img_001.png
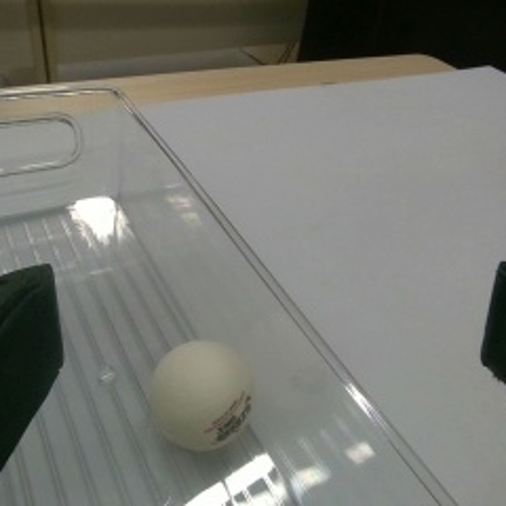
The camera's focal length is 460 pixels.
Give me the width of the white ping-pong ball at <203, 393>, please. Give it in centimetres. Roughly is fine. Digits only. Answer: 4
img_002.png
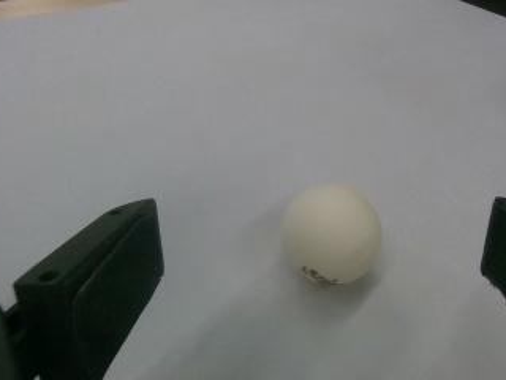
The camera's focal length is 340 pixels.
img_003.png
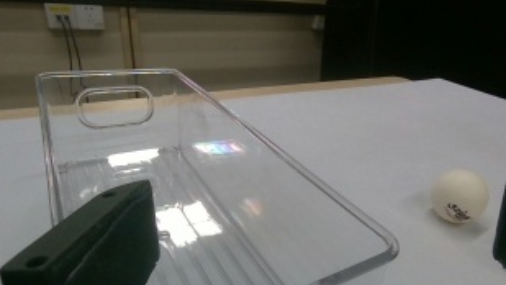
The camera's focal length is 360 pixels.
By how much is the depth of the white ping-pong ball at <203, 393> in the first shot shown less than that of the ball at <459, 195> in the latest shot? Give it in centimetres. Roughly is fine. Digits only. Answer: 9
